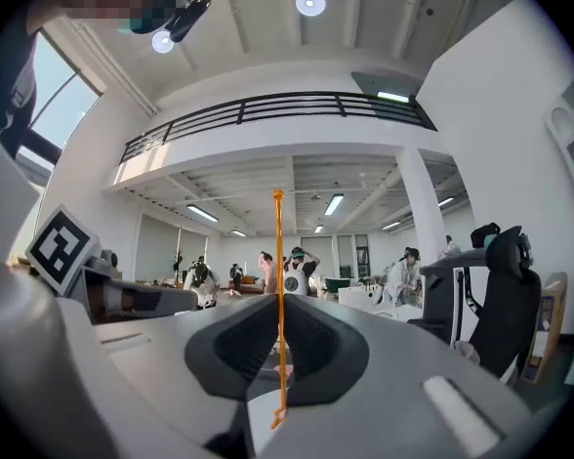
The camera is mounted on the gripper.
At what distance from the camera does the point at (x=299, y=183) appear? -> Looks like 109.5 in.
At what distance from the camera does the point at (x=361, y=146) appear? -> Looks like 57.6 in.
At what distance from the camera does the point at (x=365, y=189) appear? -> Looks like 113.9 in.
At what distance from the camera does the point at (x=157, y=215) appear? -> Looks like 136.4 in.
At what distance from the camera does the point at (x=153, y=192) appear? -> Looks like 107.9 in.
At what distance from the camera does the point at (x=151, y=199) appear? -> Looks like 120.6 in.
